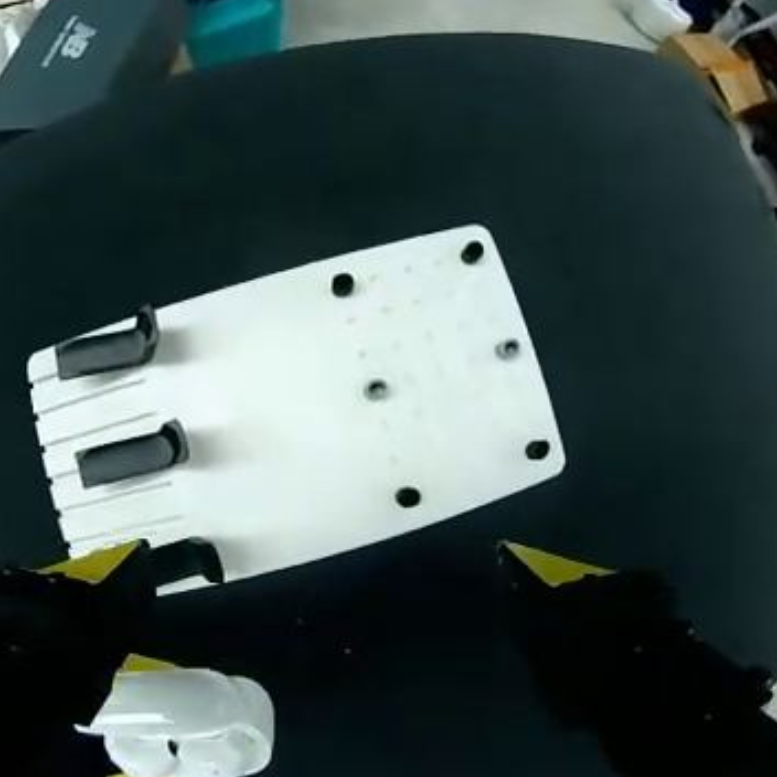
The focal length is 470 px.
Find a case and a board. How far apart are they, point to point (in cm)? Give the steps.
Case: pixel (186, 725), depth ≈ 8.7 cm
Board: pixel (338, 376), depth ≈ 25.2 cm
Offset in the image plane ≈ 9.5 cm
Depth offset = 25.2 - 8.7 = 16.5 cm
Distance = sqrt(offset in the image plane^2 + depth offset^2) = sqrt(9.5^2 + 16.5^2) = 19.0 cm
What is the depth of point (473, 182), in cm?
27.9
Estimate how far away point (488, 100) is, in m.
0.29
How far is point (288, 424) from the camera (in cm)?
24.8
